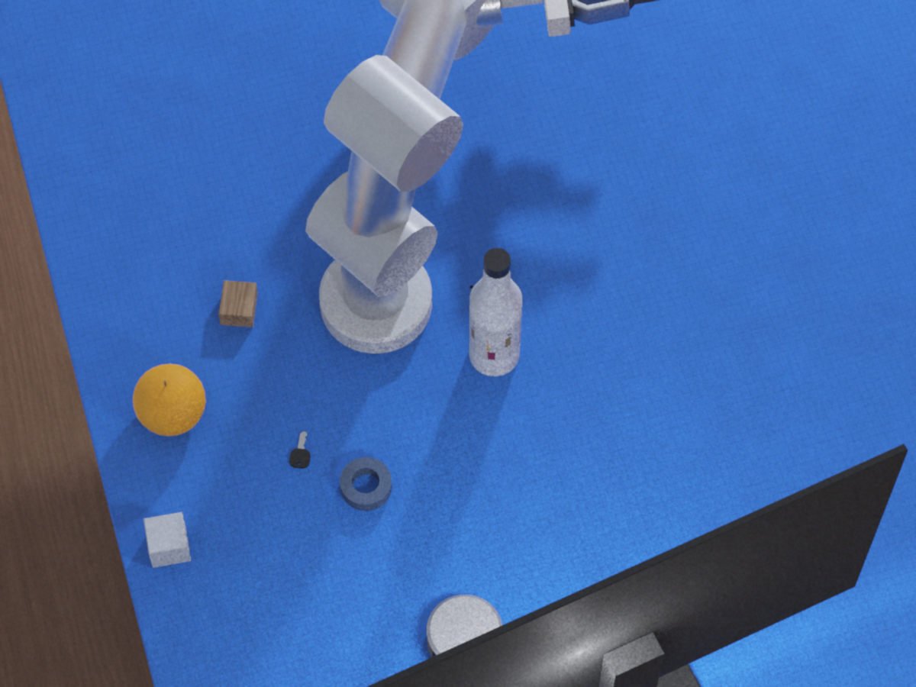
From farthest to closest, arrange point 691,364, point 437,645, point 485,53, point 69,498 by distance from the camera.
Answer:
point 69,498
point 485,53
point 691,364
point 437,645

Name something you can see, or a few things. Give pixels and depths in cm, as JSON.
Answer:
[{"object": "key", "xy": [300, 454], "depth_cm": 289.0}, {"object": "bottle", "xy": [495, 317], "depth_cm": 281.1}]

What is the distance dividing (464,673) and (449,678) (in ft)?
0.051

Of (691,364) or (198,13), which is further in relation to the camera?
(198,13)

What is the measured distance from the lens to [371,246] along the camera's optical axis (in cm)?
276.8

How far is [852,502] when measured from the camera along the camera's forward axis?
2.440 metres

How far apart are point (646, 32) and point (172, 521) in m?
0.893

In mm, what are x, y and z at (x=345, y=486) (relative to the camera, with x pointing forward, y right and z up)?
(2854, -129, -164)

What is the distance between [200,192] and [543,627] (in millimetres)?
938

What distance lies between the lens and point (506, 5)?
9.778ft

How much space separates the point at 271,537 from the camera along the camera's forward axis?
2.846 metres

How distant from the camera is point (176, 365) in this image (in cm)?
287.6

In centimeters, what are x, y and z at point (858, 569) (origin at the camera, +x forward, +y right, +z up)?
(264.6, 42.6, -24.0)

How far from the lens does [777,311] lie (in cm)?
297.9

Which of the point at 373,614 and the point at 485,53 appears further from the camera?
the point at 485,53

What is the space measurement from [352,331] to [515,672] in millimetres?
641

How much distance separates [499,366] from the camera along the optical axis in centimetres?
291.7

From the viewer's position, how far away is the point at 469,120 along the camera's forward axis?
310.1 centimetres
